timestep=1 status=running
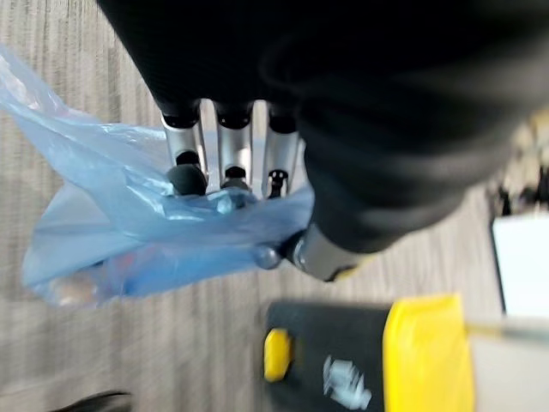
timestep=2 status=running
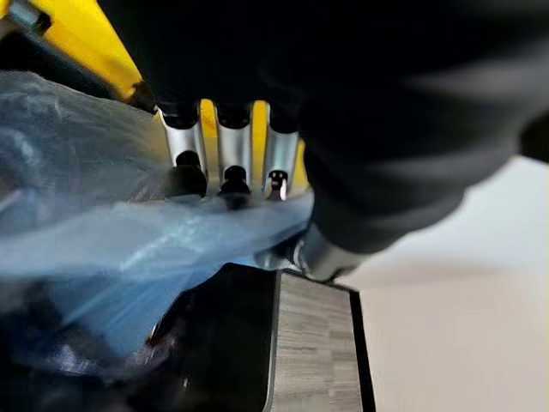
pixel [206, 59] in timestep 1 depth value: 0.068m
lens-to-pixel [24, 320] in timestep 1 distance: 0.484m
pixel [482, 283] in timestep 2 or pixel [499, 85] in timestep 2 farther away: pixel [482, 283] in timestep 2
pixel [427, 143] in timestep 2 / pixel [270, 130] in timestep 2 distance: 0.073m
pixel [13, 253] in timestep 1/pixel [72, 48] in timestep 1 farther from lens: pixel [72, 48] in timestep 1
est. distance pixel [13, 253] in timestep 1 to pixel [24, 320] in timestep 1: 0.123m
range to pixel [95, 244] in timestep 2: 0.128m
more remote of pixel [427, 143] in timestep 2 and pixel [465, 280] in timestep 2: pixel [465, 280] in timestep 2
